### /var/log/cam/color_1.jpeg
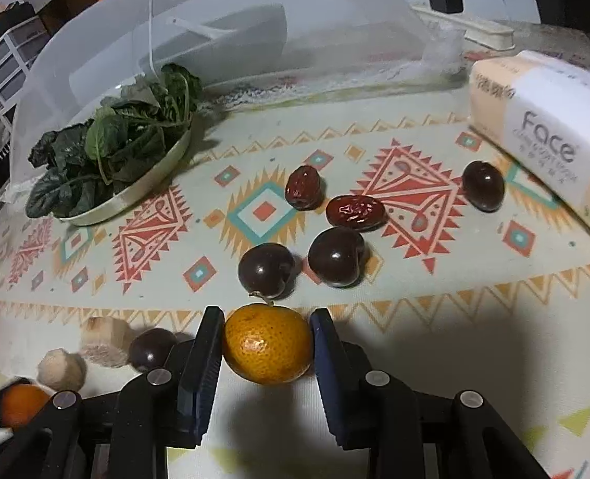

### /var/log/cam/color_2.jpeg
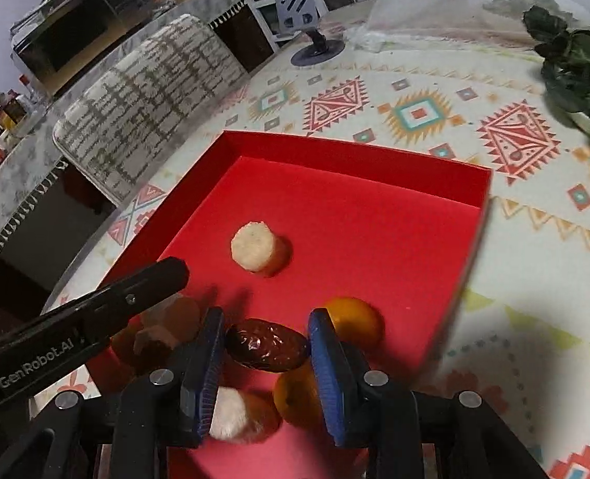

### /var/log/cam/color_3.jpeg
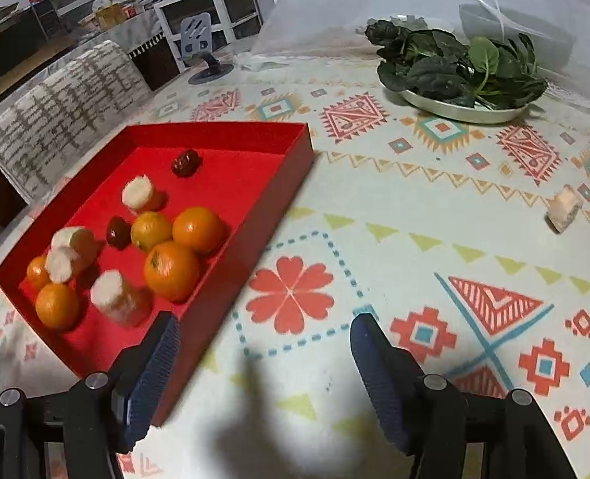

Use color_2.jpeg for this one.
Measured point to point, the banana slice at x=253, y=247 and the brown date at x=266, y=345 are 10.1 cm apart.
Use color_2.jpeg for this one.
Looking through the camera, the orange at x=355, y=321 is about 14.5 cm away.
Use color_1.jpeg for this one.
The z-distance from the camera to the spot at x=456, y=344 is 12.1 cm.
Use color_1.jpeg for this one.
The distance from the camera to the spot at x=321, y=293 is 15.6 cm.
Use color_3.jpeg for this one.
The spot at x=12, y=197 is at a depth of 105.4 cm.
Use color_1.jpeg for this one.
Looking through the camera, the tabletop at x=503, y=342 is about 11.5 cm away.
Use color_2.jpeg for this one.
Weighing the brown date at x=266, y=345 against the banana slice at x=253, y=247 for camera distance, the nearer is the brown date.
